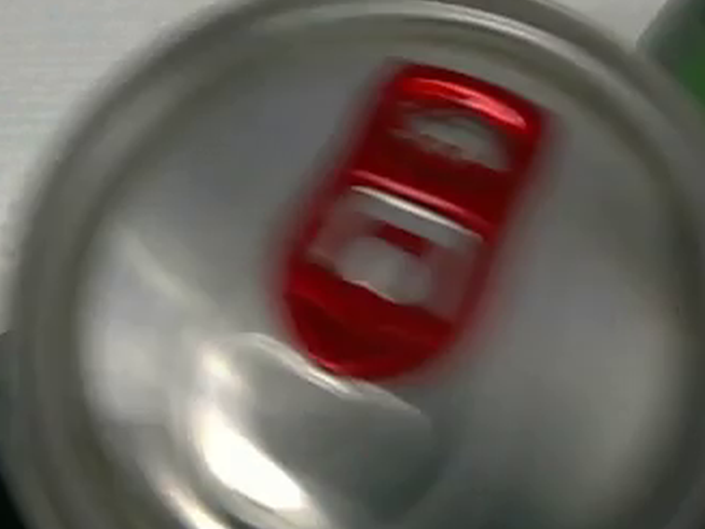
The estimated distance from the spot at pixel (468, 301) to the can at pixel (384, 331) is 10 mm.
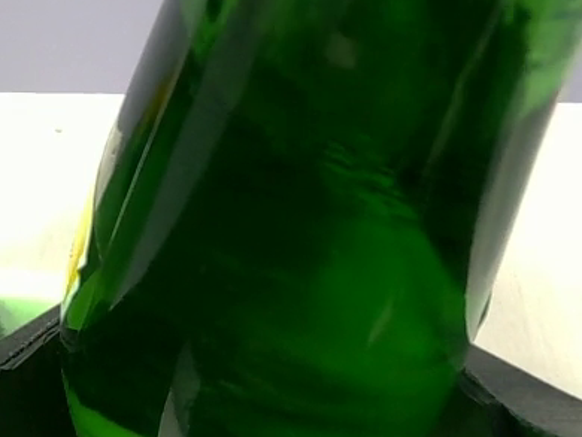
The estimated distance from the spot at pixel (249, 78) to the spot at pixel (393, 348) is 42 mm.
